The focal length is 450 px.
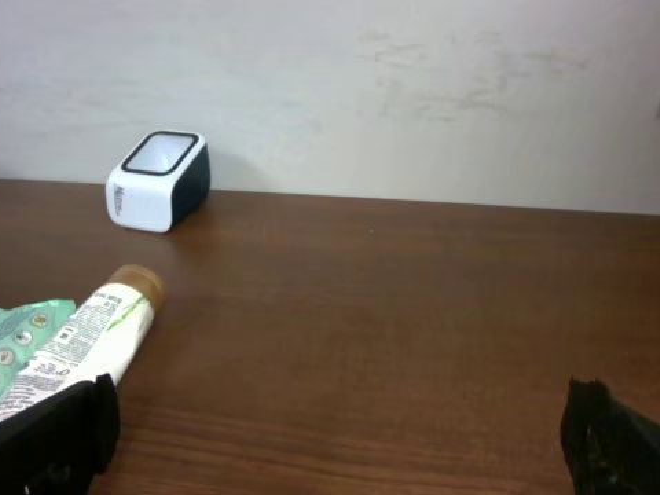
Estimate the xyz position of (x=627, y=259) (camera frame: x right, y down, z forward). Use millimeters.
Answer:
(329, 13, 492)

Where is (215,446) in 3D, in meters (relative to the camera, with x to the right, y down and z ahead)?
(-0.072, 0.125, 0.280)

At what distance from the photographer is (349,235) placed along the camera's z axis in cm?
52.9

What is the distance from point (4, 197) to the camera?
0.61 meters

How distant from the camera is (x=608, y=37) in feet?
1.64

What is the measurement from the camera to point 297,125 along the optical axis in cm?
58.9

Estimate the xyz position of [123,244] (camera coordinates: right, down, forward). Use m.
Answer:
(-0.235, -0.004, 0.504)

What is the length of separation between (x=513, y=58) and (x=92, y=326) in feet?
1.70

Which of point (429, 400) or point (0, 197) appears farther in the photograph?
point (0, 197)

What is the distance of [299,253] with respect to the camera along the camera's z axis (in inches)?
19.34

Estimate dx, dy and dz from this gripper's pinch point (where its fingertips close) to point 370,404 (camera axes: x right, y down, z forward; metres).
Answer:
(0.029, 0.075, 0.216)

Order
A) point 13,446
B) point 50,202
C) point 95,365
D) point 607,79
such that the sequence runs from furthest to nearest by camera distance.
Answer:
point 50,202, point 607,79, point 95,365, point 13,446

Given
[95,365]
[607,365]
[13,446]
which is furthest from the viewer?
[607,365]

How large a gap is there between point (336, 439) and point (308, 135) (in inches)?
16.21

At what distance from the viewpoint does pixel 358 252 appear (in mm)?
496

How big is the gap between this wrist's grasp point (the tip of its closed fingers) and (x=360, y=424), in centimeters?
21.9

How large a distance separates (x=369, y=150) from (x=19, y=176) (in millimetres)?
533

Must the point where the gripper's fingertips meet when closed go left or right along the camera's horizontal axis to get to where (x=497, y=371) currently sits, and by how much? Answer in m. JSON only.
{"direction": "right", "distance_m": 0.128}

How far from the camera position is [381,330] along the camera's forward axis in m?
0.38

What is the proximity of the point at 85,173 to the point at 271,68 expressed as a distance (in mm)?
328

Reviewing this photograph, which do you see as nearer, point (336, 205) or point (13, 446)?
point (13, 446)

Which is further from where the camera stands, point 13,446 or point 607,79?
point 607,79

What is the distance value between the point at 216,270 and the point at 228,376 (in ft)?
0.50

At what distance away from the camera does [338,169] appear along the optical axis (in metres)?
0.61

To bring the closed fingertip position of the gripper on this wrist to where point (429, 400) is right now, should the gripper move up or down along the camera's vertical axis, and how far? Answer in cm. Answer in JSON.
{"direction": "down", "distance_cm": 7.3}

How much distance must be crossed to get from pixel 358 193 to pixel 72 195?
400 millimetres

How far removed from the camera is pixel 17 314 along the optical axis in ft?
1.05
